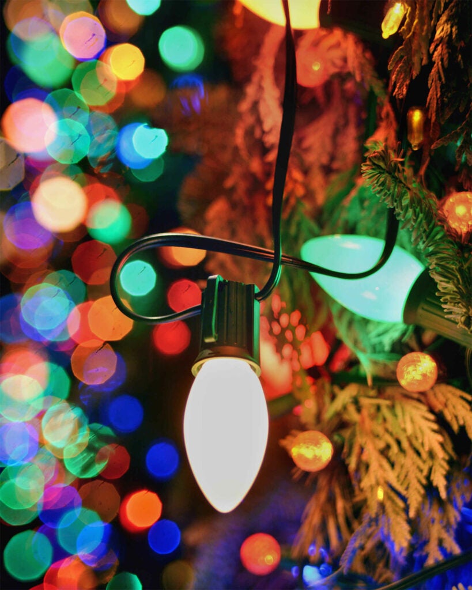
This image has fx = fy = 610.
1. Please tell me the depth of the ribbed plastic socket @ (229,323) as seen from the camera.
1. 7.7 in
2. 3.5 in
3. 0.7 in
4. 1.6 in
1
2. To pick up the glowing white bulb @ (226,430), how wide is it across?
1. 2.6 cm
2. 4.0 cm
1
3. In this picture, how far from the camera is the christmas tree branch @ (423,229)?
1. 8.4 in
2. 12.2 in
1
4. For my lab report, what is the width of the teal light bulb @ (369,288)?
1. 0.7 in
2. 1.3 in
2
